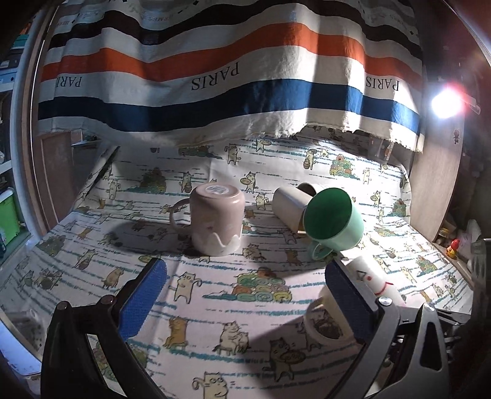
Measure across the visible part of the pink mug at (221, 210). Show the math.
Actual size ≈ 10.9 cm
Opposite edges: (191, 241), (241, 191)
Size in the image = sqrt((241 - 191)^2 + (241 - 191)^2) = 71 px
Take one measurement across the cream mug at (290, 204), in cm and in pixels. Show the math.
Actual size ≈ 8.2 cm
Opposite edges: (287, 226), (294, 187)
Size in the image = sqrt((294 - 287)^2 + (226 - 187)^2) = 40 px
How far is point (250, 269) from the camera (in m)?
0.258
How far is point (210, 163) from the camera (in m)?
0.445
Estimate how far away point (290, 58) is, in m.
0.271
